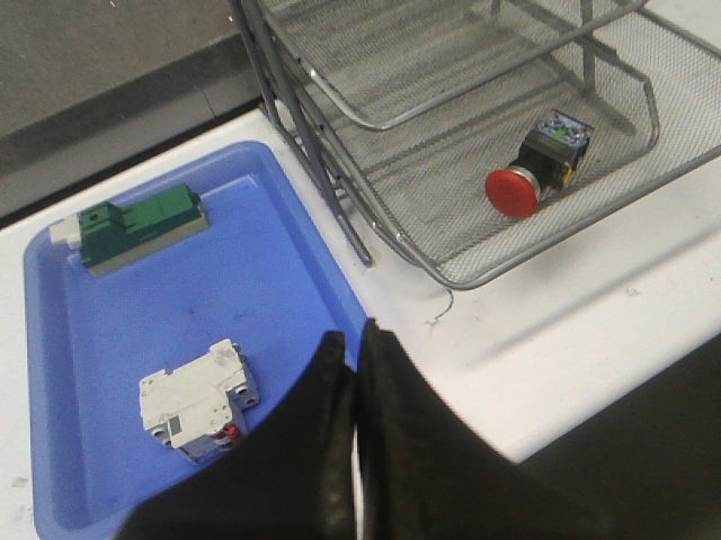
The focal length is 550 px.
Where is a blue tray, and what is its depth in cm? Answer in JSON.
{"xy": [256, 280], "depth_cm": 49.8}
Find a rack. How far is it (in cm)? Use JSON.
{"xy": [479, 79], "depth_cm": 37.2}
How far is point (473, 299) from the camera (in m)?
0.45
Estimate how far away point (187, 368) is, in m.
0.41
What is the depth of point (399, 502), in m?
0.07
